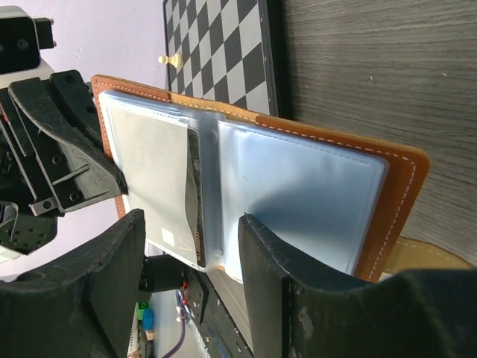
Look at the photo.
the brown card holder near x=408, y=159 left or right of hand = right
fingertip plane to the chessboard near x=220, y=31 (centimetres) = 26.7
the chessboard left-right relation to gripper = right
